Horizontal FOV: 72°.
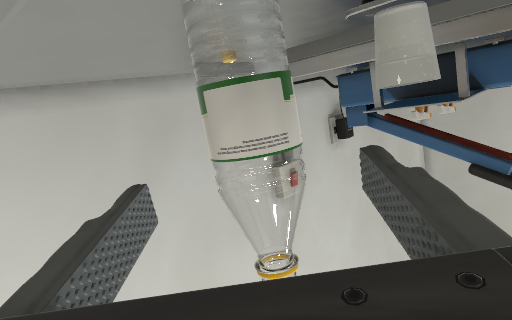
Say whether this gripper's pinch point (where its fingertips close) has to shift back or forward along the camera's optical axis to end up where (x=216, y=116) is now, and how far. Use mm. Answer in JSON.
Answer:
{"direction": "forward", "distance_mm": 32}

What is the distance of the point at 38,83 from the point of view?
50.1 cm

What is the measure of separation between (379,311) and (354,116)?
0.709 metres

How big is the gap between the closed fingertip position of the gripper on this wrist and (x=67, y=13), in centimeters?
17.4

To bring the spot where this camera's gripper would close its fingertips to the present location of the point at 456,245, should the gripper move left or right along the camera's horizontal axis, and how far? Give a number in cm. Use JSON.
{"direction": "right", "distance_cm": 5.2}

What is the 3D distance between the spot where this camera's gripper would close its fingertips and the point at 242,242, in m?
0.671

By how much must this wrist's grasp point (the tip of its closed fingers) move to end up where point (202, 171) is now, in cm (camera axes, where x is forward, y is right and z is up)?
(56.3, -11.3, -1.0)

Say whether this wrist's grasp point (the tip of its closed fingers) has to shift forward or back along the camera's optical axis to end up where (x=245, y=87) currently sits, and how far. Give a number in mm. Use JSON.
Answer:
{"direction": "forward", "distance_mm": 23}

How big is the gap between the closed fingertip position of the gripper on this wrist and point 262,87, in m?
0.062

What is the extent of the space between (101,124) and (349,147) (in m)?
0.842

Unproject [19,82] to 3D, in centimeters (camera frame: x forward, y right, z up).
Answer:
(46.5, -31.2, 10.2)

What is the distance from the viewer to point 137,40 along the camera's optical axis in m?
0.348

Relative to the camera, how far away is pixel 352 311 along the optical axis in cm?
6.1

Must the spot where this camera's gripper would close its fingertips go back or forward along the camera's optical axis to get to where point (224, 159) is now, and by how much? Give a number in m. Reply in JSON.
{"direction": "forward", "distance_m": 0.037}

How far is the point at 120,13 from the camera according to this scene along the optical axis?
25.4 centimetres

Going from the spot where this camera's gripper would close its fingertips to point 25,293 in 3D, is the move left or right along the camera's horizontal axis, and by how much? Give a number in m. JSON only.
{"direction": "left", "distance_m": 0.068}

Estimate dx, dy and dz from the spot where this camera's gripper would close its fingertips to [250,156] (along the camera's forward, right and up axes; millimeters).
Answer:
(30, -3, 16)

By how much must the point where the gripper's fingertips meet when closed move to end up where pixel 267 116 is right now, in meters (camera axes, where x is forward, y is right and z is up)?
(0.027, 0.008, 0.040)

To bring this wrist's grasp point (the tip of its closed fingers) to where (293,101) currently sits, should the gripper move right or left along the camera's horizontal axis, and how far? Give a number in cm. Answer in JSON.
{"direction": "right", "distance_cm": 2.5}

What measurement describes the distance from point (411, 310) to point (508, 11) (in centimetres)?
50.2
